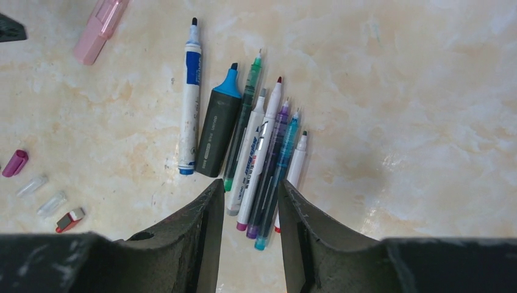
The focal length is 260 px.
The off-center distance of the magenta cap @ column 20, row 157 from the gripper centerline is 28.4 cm to the left.
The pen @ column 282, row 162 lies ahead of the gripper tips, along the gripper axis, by 4.9 cm.
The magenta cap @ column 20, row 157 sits 31.5 cm from the camera.
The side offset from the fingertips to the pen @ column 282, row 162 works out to 2.3 cm to the right.
